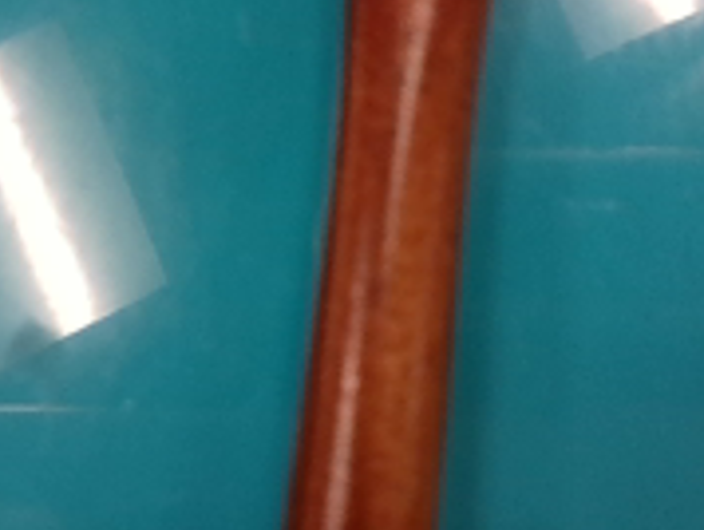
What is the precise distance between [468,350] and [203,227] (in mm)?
19

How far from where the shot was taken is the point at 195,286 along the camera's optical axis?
81 millimetres

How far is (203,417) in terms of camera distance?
80 mm

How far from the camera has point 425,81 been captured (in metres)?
0.073

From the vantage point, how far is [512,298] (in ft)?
0.263

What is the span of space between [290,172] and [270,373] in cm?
1.4

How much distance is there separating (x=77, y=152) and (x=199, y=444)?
0.021m

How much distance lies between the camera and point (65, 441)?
80 mm

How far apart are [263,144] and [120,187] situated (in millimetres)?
10

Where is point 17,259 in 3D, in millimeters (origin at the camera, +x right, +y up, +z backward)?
(-23, 0, -81)

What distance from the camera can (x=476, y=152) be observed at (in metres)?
0.081

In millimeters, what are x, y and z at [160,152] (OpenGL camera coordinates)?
(-13, 8, -81)

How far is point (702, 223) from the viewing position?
0.081 meters

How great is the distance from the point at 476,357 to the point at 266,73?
24 mm

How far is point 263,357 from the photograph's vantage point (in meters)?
0.080

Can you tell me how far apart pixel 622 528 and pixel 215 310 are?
0.030 meters

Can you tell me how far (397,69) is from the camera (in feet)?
0.241

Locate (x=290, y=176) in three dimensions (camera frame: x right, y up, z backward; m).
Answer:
(-0.004, 0.006, -0.081)
